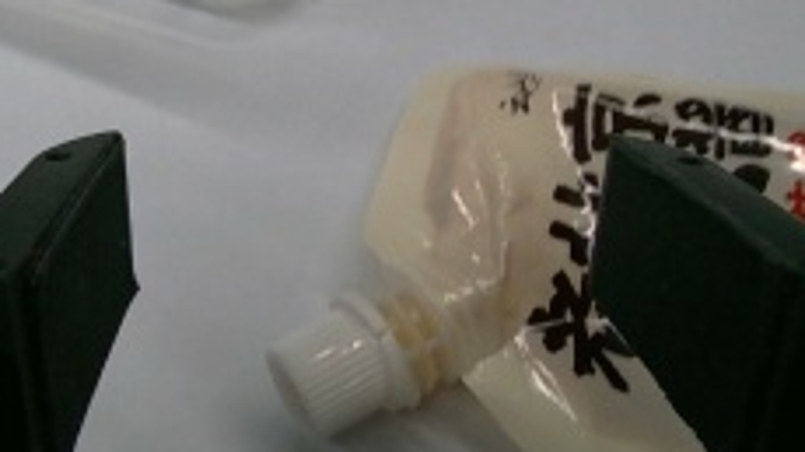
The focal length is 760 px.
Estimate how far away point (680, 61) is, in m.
0.174
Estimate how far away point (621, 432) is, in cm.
12.2
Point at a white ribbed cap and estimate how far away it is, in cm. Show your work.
Position in the image: (337, 359)
Edges: (284, 399), (394, 344)
Span in pixels = sqrt((394 - 284)**2 + (399 - 344)**2) = 123 px
Real span ~ 2.2 cm
Distance = focal length * real span / span in pixels = 760 * 2.2 / 123 = 13.6 cm
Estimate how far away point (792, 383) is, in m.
0.068
